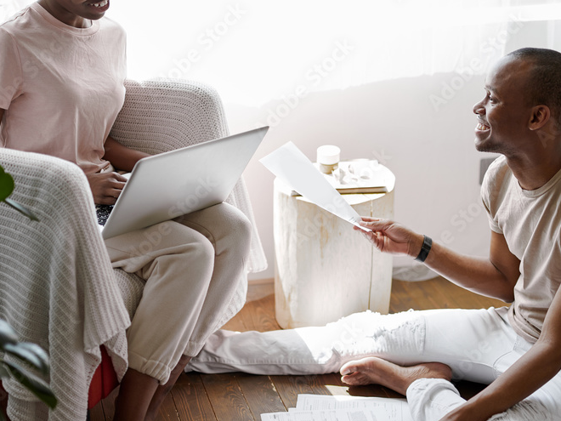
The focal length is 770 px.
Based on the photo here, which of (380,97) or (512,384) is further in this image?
(380,97)

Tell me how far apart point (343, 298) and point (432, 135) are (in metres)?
0.71

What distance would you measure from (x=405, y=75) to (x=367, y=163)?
1.12ft

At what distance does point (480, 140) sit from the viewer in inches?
67.9

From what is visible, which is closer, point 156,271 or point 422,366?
point 156,271

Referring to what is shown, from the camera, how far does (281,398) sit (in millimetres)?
1926

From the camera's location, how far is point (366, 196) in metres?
2.15

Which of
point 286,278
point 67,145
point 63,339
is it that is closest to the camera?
point 63,339

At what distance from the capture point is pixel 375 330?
2020mm

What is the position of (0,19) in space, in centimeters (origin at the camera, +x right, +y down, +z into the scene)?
(-80, -55, 218)

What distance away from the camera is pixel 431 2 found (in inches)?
95.4

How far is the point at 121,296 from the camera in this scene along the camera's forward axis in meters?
1.44

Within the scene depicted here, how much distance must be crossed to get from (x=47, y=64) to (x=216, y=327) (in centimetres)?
69

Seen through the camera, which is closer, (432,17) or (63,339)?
(63,339)

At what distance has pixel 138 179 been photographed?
141 cm

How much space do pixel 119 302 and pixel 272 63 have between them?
1.17 m

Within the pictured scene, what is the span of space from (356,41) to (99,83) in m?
0.93

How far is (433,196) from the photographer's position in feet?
8.77

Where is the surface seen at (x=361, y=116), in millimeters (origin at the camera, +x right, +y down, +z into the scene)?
(262, -302, 2518)

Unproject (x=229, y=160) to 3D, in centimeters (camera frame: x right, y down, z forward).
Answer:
(-11, -11, 162)

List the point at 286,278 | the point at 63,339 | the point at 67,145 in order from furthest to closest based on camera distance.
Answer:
the point at 286,278, the point at 67,145, the point at 63,339

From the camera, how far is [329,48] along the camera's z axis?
241cm

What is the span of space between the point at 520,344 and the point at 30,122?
4.07 feet
